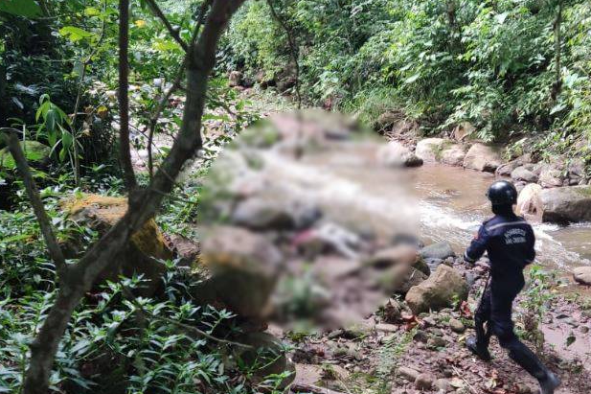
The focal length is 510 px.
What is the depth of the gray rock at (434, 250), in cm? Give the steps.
Edge pixels: (419, 254), (453, 248)
Physical size: about 35.4 cm
Apparent size = sqrt((453 - 419)^2 + (254 - 248)^2) = 35 px
Distance from the camera = focal length * physical size / apparent size = 510 * 35.4 / 35 = 515.8 cm
